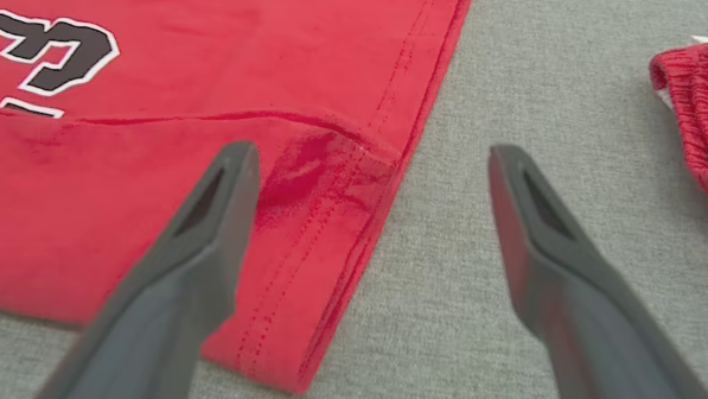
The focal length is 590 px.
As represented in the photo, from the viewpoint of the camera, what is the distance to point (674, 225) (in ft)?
0.710

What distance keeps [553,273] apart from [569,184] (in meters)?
0.155

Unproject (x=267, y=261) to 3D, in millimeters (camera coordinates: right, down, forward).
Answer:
(-26, 19, 183)

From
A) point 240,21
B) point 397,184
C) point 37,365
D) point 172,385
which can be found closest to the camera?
point 172,385

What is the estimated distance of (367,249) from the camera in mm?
199

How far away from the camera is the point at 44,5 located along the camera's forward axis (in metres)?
0.275

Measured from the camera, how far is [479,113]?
24.5cm

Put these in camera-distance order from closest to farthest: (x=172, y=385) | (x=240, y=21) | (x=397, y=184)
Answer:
(x=172, y=385) < (x=397, y=184) < (x=240, y=21)

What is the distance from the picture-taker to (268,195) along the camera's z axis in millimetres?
187

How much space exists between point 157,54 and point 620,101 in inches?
8.16

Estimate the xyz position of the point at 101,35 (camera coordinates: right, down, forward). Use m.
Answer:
(-0.114, -0.074, 0.257)

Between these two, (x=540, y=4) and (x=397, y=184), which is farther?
(x=540, y=4)

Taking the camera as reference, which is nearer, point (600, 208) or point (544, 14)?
point (600, 208)

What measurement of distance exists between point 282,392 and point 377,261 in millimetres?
50

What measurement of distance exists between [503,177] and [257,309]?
10.0 cm

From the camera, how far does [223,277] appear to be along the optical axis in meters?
0.085

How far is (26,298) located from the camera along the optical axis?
17.9cm

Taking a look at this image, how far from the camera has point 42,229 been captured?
18.5 centimetres

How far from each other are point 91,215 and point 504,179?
0.463 feet

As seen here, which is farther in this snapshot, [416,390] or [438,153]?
[438,153]

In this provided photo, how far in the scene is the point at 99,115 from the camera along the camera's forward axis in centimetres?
22.6

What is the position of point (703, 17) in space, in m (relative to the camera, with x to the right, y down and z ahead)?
(0.194, -0.100, 0.312)
